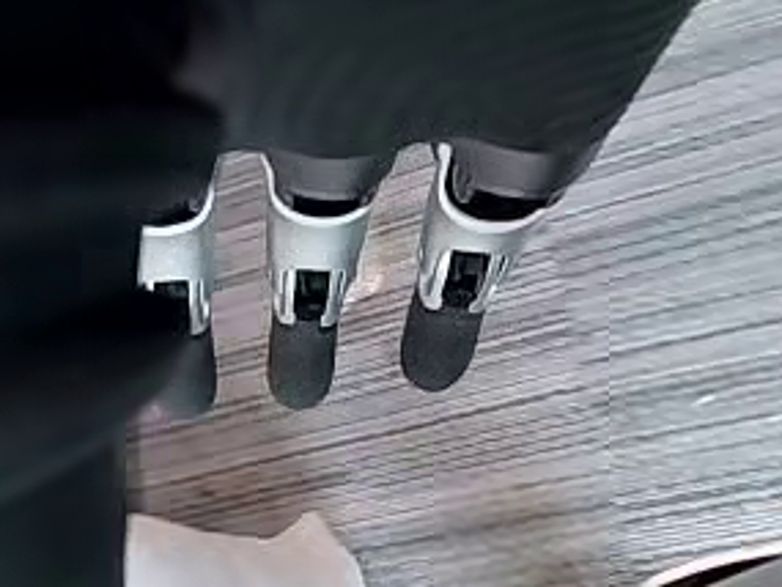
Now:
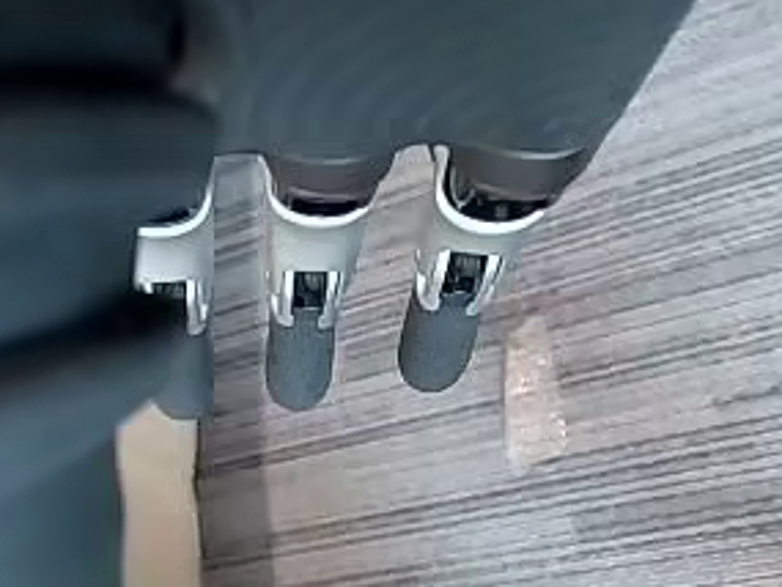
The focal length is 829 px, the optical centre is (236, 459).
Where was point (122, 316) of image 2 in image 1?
on the gripper
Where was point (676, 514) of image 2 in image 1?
hidden
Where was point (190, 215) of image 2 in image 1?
on the gripper
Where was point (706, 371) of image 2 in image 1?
hidden
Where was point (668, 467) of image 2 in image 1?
hidden
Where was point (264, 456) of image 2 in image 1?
hidden
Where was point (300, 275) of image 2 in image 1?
on the gripper
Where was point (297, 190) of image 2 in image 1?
on the gripper
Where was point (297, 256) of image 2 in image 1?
on the gripper
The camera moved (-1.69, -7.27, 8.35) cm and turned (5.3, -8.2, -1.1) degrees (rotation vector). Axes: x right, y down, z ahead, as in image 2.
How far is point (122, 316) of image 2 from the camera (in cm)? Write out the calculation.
Same point in image 1: it moves with the camera, so can't triangulate
Estimated depth ≈ 6.4 cm
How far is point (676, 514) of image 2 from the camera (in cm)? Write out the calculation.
Same point in image 1: hidden, so can't triangulate
Estimated depth ≈ 49.1 cm
